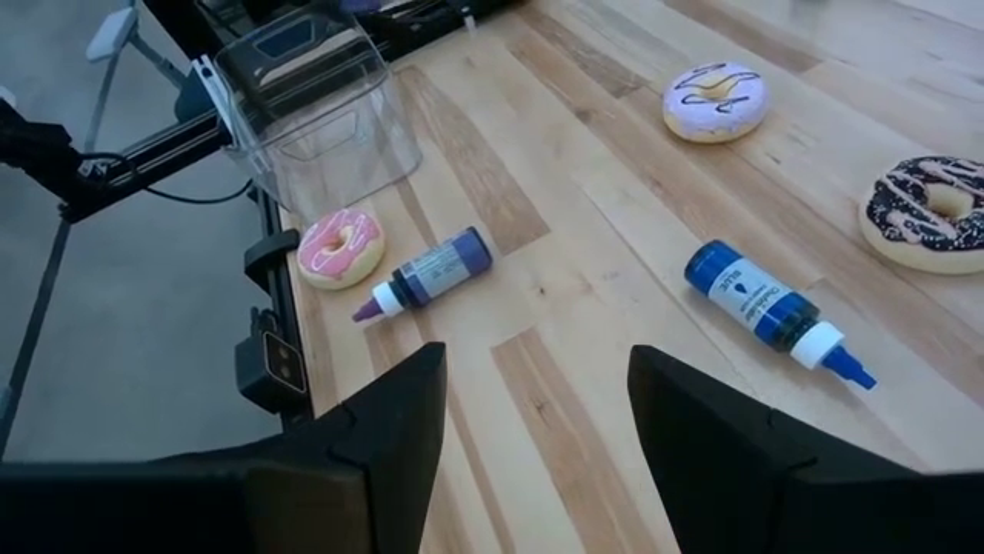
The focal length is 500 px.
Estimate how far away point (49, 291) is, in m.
2.284
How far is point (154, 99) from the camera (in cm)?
303.5
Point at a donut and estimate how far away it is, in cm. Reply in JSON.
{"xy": [920, 210], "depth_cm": 30.5}
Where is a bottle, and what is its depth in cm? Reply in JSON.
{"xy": [771, 308], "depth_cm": 29.2}
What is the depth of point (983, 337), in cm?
28.1
